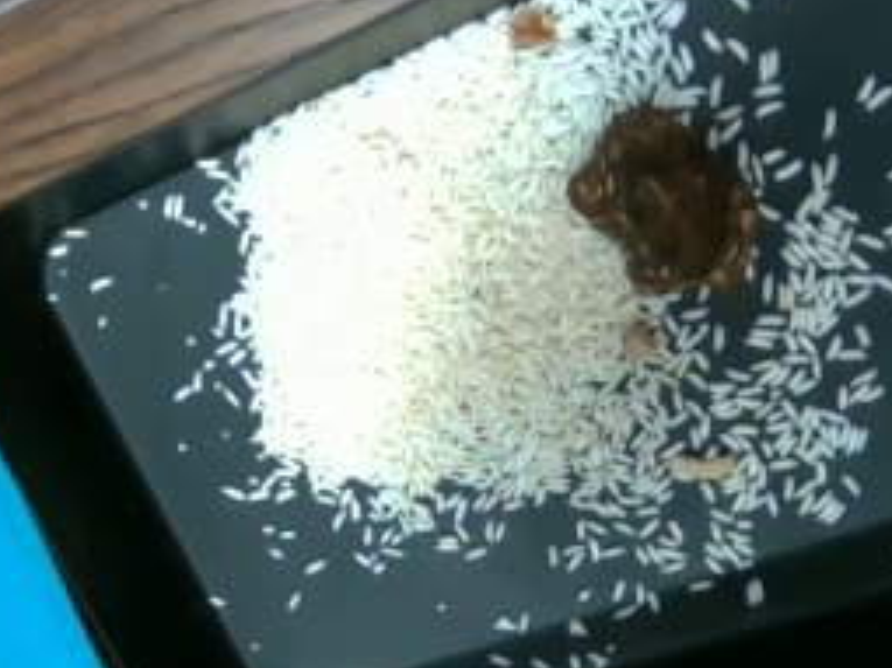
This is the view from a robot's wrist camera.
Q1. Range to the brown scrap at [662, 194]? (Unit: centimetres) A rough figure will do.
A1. 24 cm

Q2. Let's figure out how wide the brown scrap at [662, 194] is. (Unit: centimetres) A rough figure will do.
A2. 3 cm

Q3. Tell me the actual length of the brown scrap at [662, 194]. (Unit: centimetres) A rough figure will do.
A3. 4 cm

